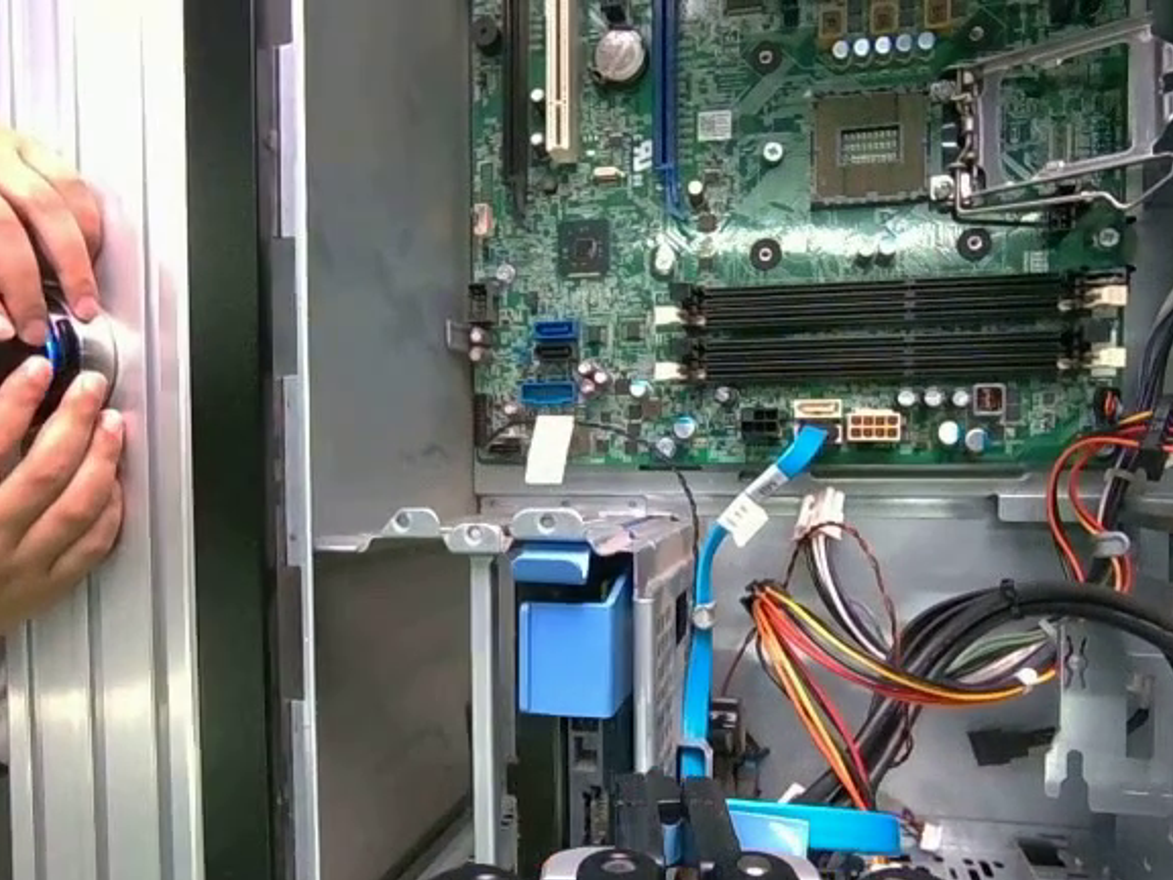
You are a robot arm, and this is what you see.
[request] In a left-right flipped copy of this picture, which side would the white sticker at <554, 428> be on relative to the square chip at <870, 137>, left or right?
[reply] right
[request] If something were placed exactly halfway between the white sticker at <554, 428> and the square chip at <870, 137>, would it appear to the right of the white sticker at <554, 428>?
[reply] yes
